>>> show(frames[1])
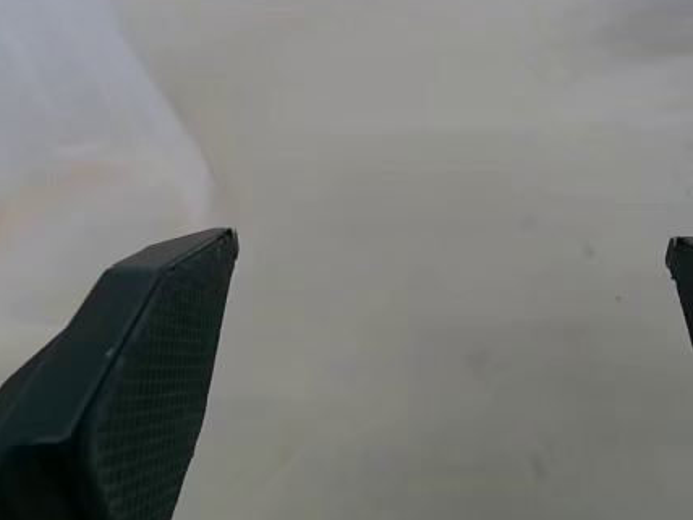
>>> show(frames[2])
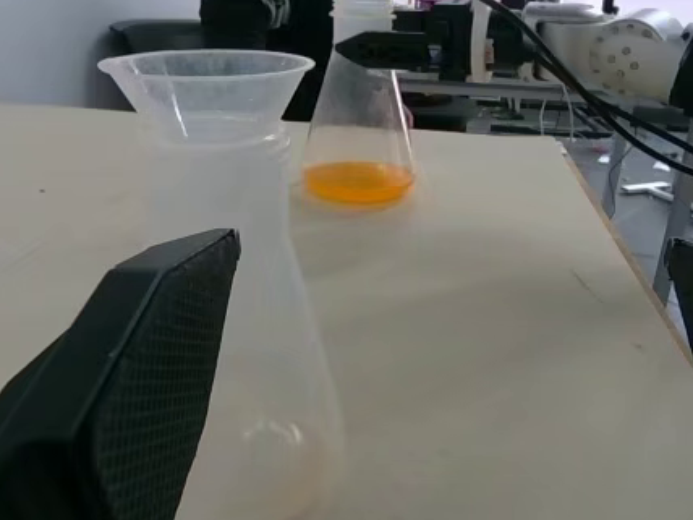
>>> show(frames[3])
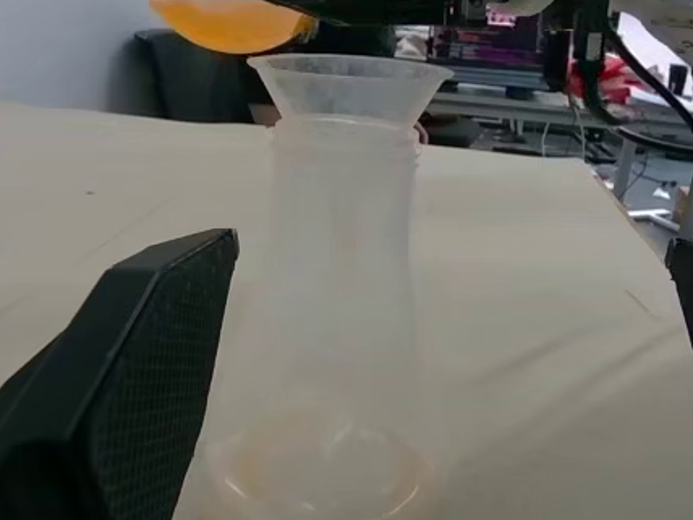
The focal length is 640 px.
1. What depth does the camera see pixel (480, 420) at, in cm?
~26.4 centimeters
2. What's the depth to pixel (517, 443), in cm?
~25.3 centimeters
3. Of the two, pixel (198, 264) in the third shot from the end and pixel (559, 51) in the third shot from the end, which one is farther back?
pixel (559, 51) in the third shot from the end
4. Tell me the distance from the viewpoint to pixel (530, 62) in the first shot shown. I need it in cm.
~24.3 centimeters
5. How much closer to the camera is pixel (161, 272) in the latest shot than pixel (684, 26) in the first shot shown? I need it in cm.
17.1 centimeters
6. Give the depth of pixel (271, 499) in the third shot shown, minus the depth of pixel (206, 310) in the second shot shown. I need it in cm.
12.9 centimeters
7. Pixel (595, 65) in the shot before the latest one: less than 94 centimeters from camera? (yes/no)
yes
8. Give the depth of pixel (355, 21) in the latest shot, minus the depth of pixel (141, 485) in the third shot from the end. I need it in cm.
15.8 centimeters
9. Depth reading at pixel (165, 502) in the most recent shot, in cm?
~7.7 centimeters
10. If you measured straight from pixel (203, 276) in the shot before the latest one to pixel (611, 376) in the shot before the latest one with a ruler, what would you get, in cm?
~25.0 centimeters
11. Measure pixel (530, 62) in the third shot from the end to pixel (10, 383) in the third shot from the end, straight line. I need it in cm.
~22.4 centimeters
